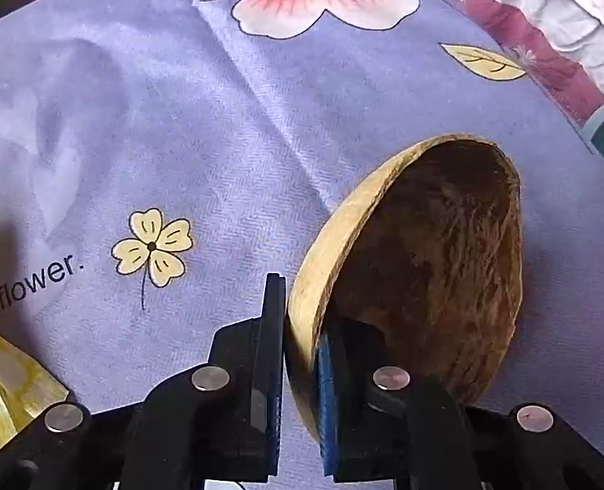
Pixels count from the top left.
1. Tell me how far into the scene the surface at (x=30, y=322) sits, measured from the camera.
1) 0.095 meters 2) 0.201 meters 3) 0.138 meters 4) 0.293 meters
2) 0.201 meters
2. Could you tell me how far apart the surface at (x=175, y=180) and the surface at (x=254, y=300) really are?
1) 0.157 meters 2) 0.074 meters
2) 0.074 meters
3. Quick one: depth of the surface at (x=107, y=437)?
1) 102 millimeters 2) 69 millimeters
2) 69 millimeters
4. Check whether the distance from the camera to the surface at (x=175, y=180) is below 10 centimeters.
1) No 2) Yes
1) No
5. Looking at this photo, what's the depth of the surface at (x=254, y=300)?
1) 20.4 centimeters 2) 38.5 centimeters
1) 20.4 centimeters
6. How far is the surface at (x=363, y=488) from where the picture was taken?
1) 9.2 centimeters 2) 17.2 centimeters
2) 17.2 centimeters
